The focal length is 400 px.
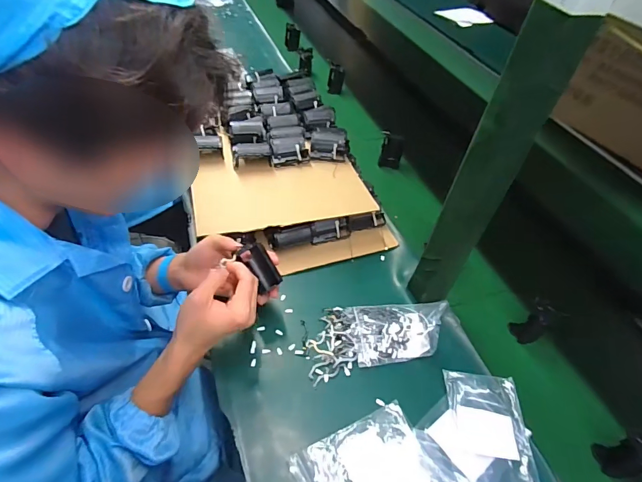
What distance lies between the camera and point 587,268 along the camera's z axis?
2.351 ft

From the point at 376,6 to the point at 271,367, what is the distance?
1.892 meters

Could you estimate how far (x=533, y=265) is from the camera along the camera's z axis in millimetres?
766

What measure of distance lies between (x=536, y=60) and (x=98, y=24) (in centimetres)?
35.0

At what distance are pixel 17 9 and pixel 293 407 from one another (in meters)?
0.465

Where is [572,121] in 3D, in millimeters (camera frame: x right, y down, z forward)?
(654, -312, 1065)

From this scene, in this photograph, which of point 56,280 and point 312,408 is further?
point 312,408

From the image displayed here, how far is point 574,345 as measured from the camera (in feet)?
2.314

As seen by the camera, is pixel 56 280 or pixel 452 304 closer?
pixel 56 280

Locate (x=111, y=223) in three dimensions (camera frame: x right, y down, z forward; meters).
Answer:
(-0.296, -0.024, 0.551)

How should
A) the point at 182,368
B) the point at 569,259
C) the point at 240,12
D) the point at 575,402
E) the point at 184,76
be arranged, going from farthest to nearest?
the point at 240,12, the point at 569,259, the point at 575,402, the point at 182,368, the point at 184,76

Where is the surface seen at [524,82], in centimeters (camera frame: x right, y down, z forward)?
(18.5, -14.4, 37.0)

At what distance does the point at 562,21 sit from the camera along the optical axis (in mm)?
327

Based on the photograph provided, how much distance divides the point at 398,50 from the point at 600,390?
5.088 feet

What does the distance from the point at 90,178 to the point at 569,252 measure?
2.520ft

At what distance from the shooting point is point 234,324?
1.484 feet

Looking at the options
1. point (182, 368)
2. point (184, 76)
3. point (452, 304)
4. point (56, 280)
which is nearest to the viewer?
point (184, 76)

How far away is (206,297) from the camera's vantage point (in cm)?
45.7

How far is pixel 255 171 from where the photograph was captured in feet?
2.400

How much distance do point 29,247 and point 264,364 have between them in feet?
1.006

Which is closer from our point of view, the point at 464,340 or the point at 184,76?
the point at 184,76

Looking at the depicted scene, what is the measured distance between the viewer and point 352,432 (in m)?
0.483

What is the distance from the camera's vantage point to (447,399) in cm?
52.3
